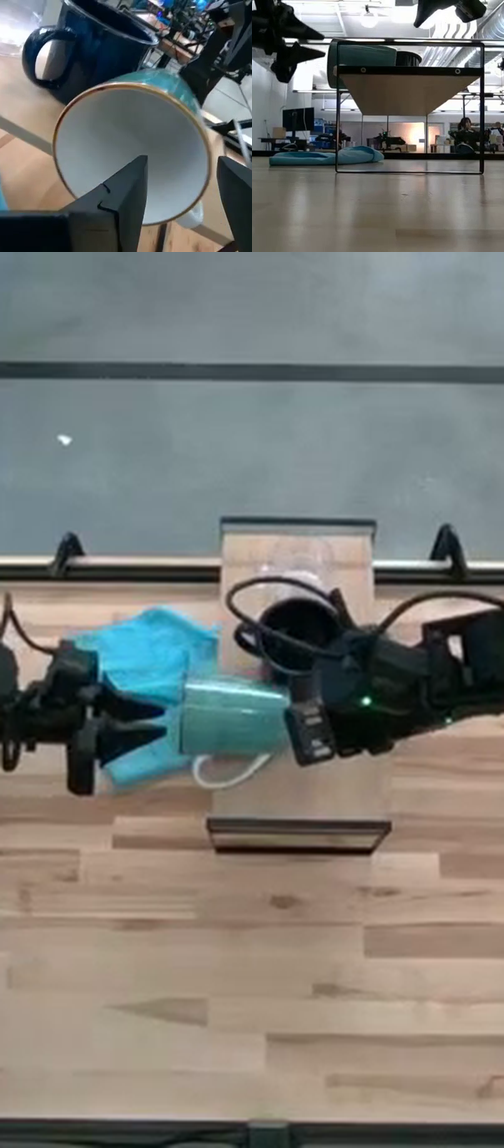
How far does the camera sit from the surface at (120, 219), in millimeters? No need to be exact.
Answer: Around 65 mm
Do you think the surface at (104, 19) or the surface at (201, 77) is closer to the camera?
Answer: The surface at (104, 19)
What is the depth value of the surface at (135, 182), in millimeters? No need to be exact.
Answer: Around 79 mm
